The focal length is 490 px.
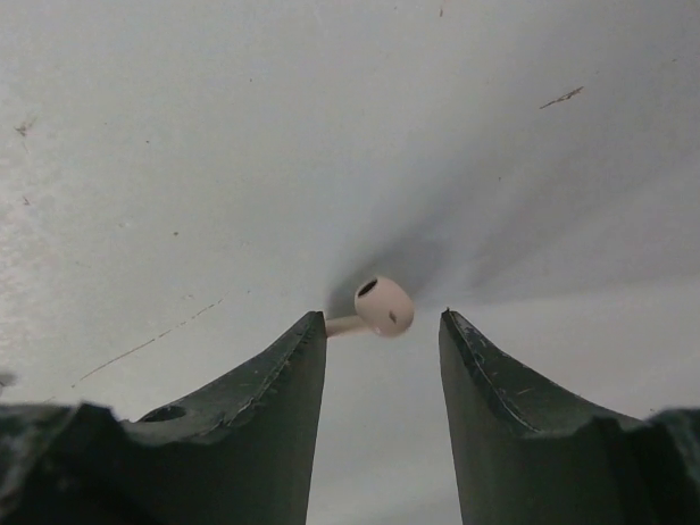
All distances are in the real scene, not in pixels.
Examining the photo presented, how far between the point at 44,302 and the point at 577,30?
0.162m

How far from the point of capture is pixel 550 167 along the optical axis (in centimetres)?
12.8

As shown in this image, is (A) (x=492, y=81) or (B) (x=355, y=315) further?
(B) (x=355, y=315)

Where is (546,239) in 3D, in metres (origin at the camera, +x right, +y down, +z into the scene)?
(0.059, -0.007, 0.143)

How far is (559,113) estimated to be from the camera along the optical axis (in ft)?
0.390

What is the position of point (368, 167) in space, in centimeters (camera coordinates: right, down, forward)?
(0.5, -2.5, 12.7)

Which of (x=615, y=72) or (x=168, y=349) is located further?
(x=168, y=349)

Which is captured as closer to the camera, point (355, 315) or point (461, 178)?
point (461, 178)

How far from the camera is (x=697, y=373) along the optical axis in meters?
0.188

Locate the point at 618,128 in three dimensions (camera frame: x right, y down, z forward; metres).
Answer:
(0.070, -0.035, 0.122)

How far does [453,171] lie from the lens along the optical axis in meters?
0.128

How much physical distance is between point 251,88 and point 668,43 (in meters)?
0.098

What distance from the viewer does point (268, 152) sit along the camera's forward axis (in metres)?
0.123

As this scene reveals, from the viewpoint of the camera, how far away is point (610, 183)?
0.433ft

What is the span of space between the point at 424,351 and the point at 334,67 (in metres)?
0.101

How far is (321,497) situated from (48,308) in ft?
0.481

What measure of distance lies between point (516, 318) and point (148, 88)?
12.8 cm

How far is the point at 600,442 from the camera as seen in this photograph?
0.136 feet

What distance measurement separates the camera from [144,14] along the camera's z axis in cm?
10.3

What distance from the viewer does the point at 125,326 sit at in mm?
157

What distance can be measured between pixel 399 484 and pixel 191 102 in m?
0.190
